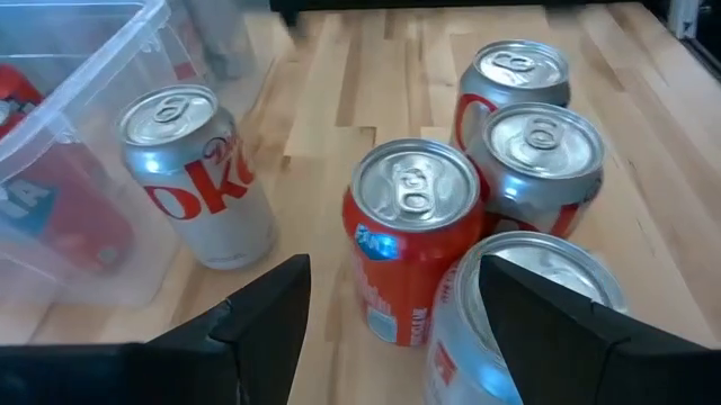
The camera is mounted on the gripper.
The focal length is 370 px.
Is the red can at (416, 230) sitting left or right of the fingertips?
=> Right.
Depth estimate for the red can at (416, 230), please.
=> Roughly 144 millimetres.
